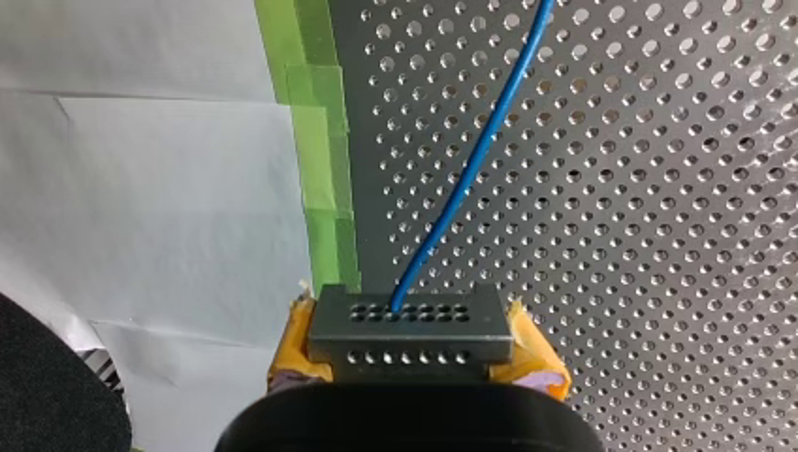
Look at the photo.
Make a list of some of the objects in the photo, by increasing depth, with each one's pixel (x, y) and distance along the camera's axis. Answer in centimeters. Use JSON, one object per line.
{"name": "green tape", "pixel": [298, 36], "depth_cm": 37.5}
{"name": "white paper sheet", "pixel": [213, 49], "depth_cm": 39.4}
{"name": "white paper sheet", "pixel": [160, 215], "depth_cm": 48.9}
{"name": "white paper sheet", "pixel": [183, 392], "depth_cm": 61.5}

